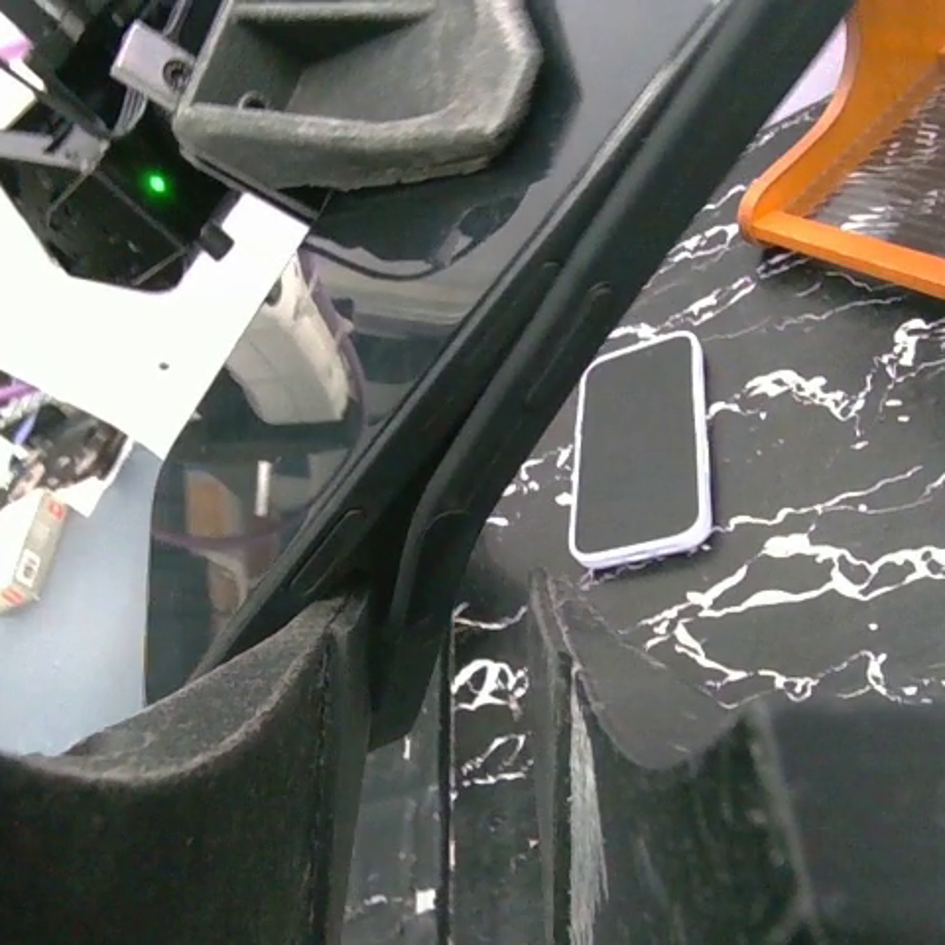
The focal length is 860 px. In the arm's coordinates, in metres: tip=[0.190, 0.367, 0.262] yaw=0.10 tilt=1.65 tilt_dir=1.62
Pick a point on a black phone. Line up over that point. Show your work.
Black phone: pixel (642, 506)
Spot straight below the gripper: (450, 582)
Error right in the image ≈ -0.024 m, ignoring height (the point only appears right of the landing spot because of the viewpoint)
Error up in the image ≈ 0.214 m
Image right, in the arm's axes = (cos(yaw), sin(yaw)) = (cos(0.10), sin(0.10)) = (0.995, 0.100)
Image up, in the arm's axes = (-sin(yaw), cos(yaw)) = (-0.100, 0.995)
Move = error right * image right + error up * image up = -0.024 * (0.995, 0.100) + 0.214 * (-0.100, 0.995) = (-0.045, 0.211) m
New position = tip + move = (0.190, 0.367) + (-0.045, 0.211) = (0.145, 0.578) m
Distance to move = sqrt((-0.045)^2 + 0.211^2) = 0.216 m
Already lined up (within 0.02 m)? 0.216 >= 0.02, so no
